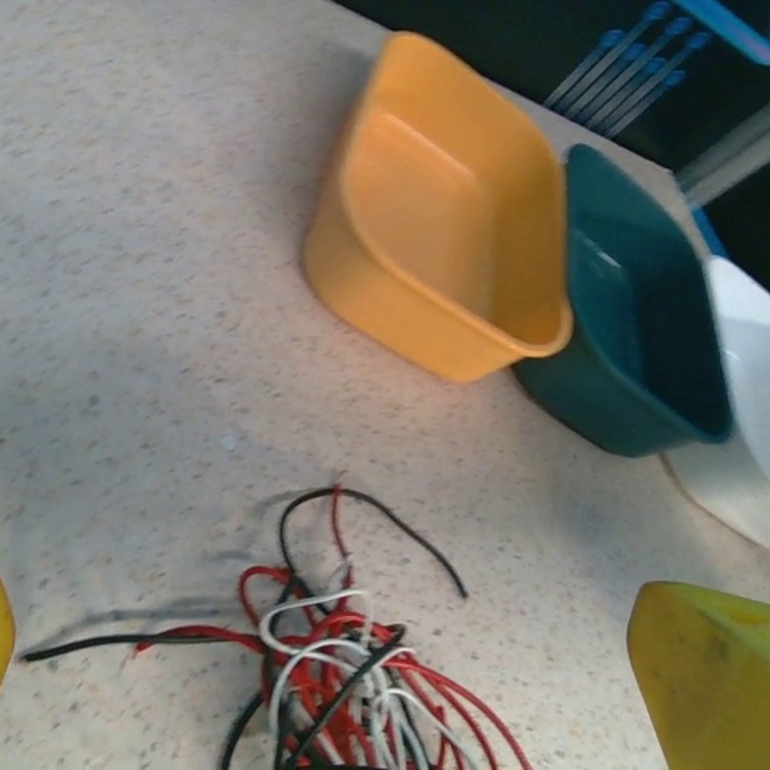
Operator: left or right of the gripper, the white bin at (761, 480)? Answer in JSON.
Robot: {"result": "right"}
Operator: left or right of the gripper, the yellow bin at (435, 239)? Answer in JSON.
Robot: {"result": "right"}
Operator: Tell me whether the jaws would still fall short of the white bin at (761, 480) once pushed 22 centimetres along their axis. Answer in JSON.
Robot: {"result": true}
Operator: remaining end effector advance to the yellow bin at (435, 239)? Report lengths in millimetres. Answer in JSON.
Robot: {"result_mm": 380}
